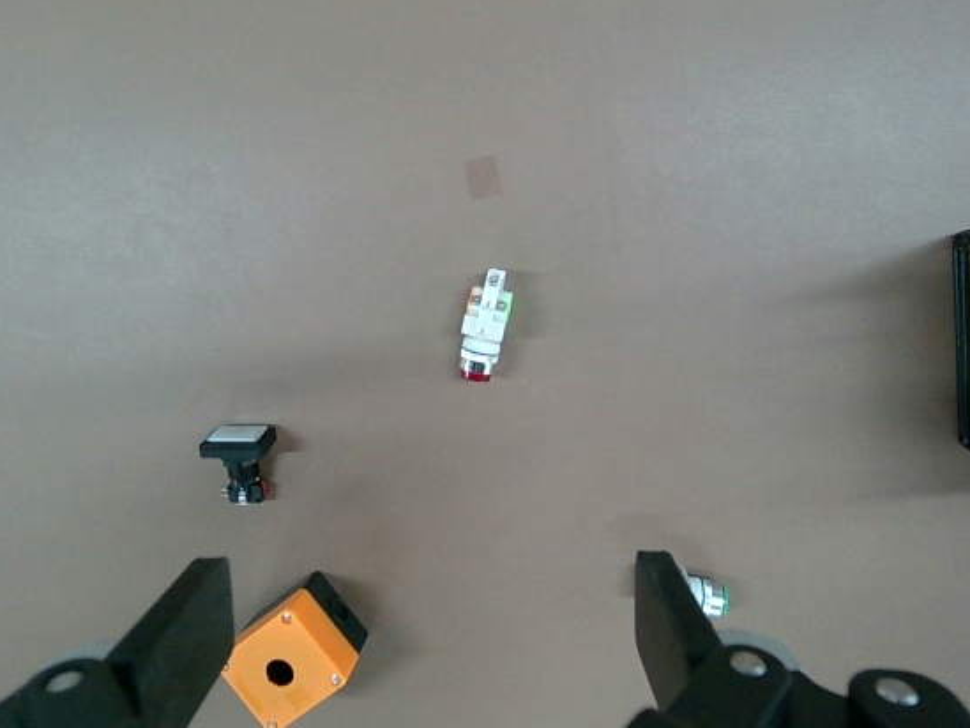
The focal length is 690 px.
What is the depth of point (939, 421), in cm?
50.1
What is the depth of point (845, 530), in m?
0.517
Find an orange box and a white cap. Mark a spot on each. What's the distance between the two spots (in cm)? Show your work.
Orange box: at (285, 658), depth ≈ 50.6 cm
White cap: at (241, 453), depth ≈ 52.5 cm
Difference in the image plane ≈ 15.4 cm
Depth difference = 52.5 - 50.6 = 1.9 cm
Straight-line distance = √(difference in the image plane² + depth difference²) = √(15.4² + 1.9²) = 15.5 cm
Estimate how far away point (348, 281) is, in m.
0.536
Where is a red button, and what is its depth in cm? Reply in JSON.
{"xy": [485, 331], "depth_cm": 49.6}
